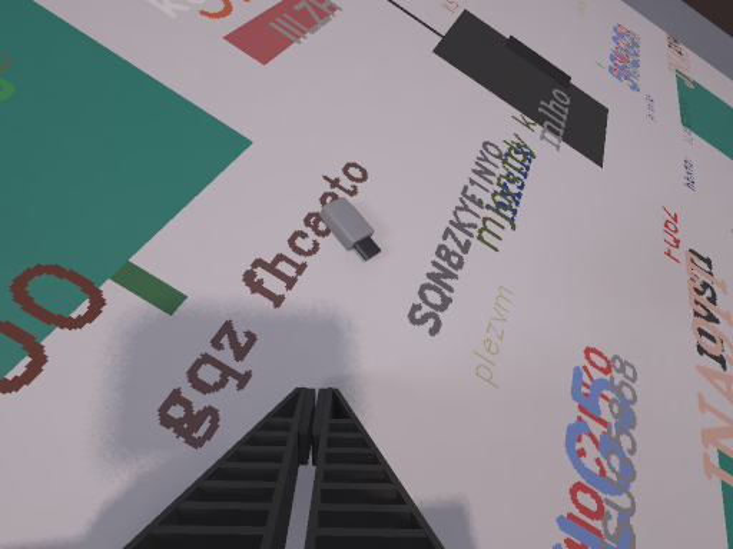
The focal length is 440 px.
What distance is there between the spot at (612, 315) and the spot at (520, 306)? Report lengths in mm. 53 millimetres
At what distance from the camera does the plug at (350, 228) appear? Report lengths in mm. 156 millimetres
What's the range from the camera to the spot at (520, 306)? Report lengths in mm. 180 millimetres
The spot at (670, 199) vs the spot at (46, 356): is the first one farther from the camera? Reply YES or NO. YES
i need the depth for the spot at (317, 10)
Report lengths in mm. 231 millimetres
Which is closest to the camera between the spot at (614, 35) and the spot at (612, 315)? The spot at (612, 315)
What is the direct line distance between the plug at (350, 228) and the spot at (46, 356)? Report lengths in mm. 95 millimetres
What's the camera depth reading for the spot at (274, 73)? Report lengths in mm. 192 millimetres
